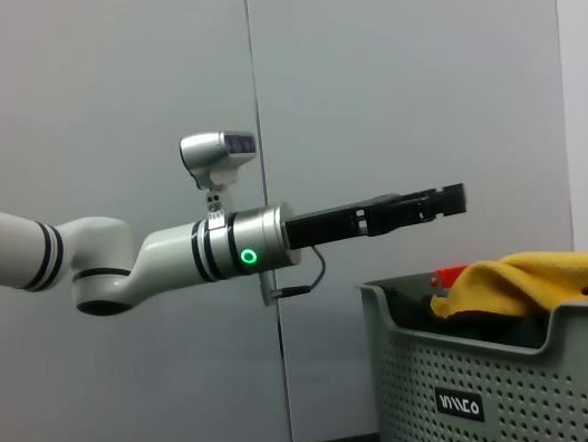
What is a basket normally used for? It is used for storing or carrying things.
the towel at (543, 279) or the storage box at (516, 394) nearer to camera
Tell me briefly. That would be the storage box.
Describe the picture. A white and silver robot arm with a black gripper reaches toward a perforated grey-green basket holding a yellow cloth, in front of a pale wall.
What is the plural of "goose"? Geese
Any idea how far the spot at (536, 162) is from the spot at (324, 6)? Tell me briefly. ~33.3cm
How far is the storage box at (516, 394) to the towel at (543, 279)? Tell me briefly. Roughly 12.3cm in a straight line.
